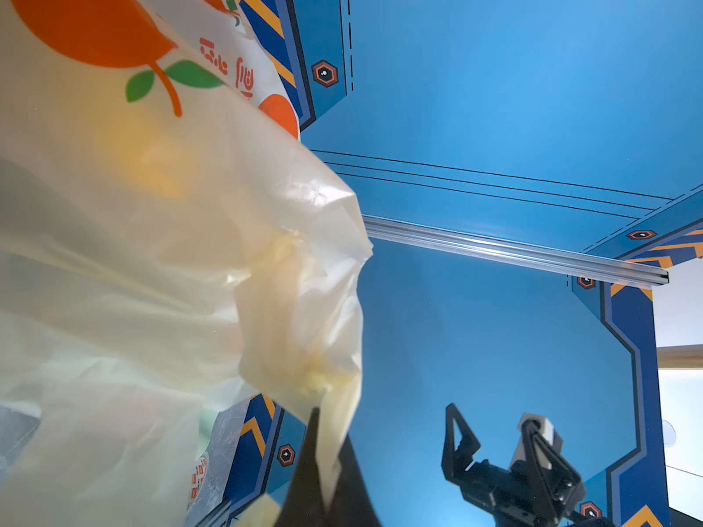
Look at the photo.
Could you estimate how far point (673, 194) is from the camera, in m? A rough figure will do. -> 0.57 meters
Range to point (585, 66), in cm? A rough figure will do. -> 40 centimeters
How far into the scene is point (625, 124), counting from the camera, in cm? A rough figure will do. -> 46 centimeters
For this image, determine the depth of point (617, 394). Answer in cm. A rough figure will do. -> 76 centimeters
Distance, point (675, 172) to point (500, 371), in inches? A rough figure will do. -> 19 inches
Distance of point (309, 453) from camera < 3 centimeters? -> No
